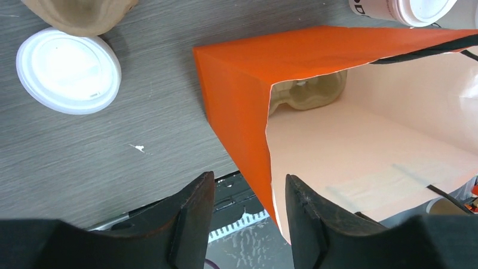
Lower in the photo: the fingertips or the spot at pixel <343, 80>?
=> The fingertips.
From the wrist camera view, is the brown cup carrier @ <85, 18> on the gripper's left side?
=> Yep.
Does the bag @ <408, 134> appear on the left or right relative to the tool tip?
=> Right.
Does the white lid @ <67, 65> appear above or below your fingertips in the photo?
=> Above.
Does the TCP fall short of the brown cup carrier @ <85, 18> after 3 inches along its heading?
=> Yep.
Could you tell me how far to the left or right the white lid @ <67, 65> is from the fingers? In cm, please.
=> 19.9 centimeters left.
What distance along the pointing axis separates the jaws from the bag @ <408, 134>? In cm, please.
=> 11.0 centimeters.
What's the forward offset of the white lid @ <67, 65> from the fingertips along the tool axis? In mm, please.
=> 163 millimeters.
